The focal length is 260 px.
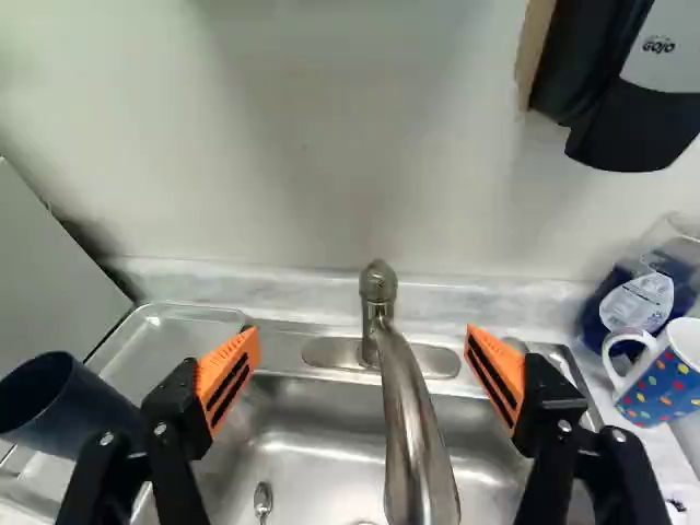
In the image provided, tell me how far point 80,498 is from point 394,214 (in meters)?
0.36

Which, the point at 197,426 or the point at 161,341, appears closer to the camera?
the point at 197,426

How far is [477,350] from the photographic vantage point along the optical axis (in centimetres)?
16.1

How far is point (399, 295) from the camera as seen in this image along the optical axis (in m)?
0.45

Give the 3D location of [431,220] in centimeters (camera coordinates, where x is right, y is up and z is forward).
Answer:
(10.2, 7.4, 37.5)

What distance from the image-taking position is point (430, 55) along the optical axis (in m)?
0.25

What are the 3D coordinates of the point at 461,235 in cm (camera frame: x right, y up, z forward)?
(14.9, 5.4, 38.6)

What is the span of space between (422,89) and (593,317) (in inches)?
15.58

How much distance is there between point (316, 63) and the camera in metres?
0.27

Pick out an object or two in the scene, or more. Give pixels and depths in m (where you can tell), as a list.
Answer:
- tray (162, 338): 0.492 m
- dotted blue mug (668, 377)

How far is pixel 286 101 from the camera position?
0.29 meters

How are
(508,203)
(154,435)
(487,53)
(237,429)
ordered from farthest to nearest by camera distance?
(237,429) → (508,203) → (487,53) → (154,435)

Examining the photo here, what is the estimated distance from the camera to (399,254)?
1.388ft

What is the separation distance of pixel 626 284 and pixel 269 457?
0.65m

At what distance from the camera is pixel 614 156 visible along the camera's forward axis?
21.3 centimetres

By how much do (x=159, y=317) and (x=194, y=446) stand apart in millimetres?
523

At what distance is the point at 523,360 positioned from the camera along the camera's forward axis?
0.13 metres

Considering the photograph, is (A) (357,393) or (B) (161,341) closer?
(A) (357,393)
